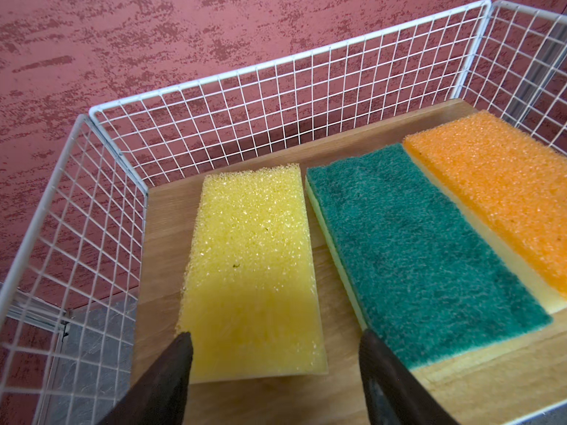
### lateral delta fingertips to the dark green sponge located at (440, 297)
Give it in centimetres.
7.5 right

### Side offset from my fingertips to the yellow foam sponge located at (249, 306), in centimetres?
1.1 left

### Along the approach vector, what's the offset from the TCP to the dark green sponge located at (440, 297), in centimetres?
1.9

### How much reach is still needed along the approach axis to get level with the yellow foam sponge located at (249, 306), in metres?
0.023

